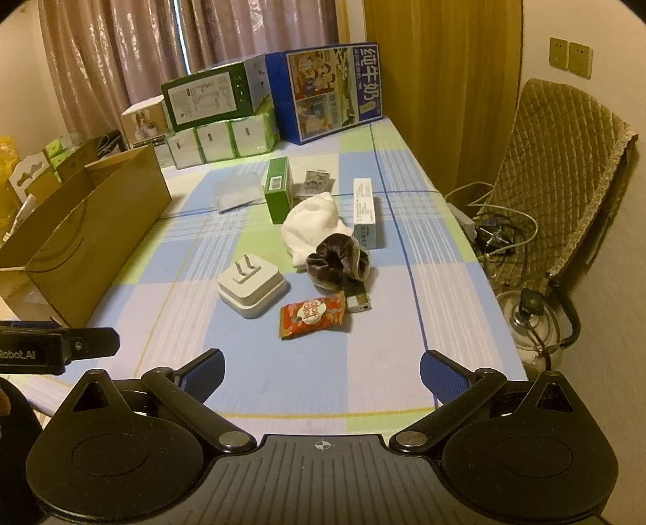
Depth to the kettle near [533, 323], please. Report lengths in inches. Roughly 16.5 inches from the viewpoint.
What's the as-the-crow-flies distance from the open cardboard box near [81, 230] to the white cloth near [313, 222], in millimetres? About 326 millimetres.
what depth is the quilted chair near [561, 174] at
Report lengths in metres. Approximately 0.539 metres.
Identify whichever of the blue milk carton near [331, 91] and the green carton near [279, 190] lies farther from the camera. The blue milk carton is farther.
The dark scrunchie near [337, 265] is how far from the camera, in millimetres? Roughly 326 millimetres from the viewpoint.
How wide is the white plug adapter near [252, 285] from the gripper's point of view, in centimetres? 6.9 centimetres
